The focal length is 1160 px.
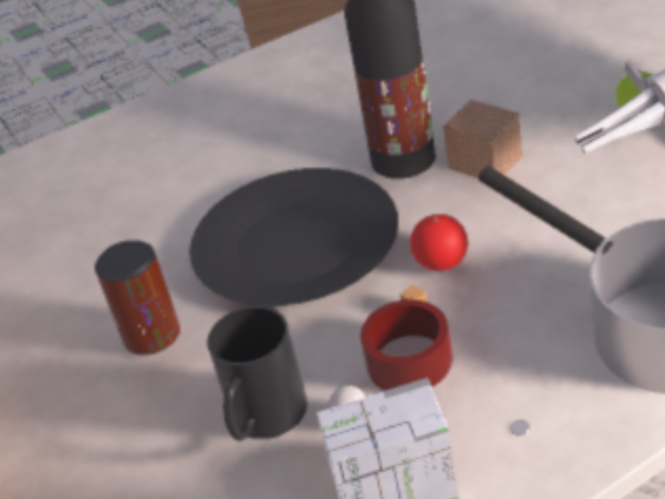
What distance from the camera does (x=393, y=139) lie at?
58.01 inches

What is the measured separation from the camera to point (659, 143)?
1482mm

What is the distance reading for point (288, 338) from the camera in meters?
1.177

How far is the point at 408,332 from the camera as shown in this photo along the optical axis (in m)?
1.295

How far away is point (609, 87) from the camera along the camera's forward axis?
5.236 ft

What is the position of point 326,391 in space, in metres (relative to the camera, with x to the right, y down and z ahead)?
(-0.006, 0.150, 1.260)

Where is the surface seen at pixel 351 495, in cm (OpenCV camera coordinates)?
(1.7, 20.7, 99.7)

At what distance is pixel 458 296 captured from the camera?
52.47 inches

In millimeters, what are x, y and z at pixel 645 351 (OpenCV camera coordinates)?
(311, 102, 1143)

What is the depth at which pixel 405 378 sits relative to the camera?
1.219 m

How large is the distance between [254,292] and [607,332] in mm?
424

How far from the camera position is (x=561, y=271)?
4.378 ft

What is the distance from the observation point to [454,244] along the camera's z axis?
1.329 meters
